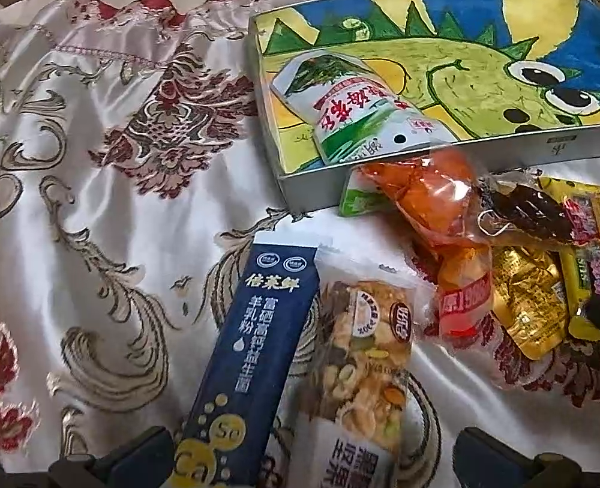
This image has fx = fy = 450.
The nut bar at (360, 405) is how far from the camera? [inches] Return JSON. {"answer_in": 6.5}
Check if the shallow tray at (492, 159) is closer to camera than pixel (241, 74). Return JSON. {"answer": true}
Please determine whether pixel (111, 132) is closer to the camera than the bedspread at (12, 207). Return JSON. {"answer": false}
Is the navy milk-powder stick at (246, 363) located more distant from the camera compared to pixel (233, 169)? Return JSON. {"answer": false}
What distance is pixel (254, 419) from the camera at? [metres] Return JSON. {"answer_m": 0.177}
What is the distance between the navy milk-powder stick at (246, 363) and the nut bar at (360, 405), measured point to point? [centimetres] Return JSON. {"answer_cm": 5.8}
